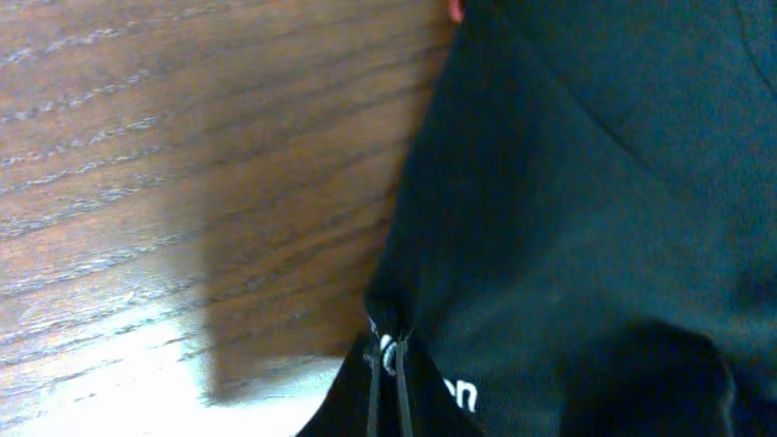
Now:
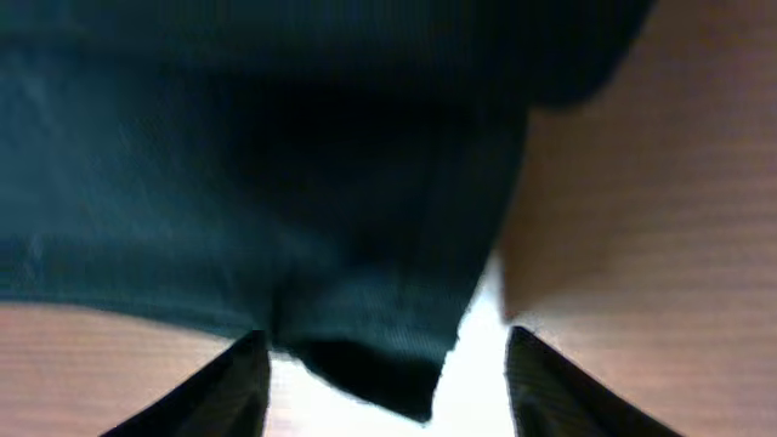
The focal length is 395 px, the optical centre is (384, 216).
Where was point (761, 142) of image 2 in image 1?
out of view
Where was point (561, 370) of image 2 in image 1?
on the gripper
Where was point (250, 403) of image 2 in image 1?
on the gripper
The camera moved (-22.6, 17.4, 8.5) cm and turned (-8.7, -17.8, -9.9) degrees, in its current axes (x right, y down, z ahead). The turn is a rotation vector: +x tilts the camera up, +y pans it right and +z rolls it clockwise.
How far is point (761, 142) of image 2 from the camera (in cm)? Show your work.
Same point in image 1: out of view, so can't triangulate
Estimated depth ~ 8.4 cm
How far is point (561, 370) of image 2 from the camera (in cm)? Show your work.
Same point in image 1: it moves with the camera, so can't triangulate
Estimated depth ~ 6.9 cm
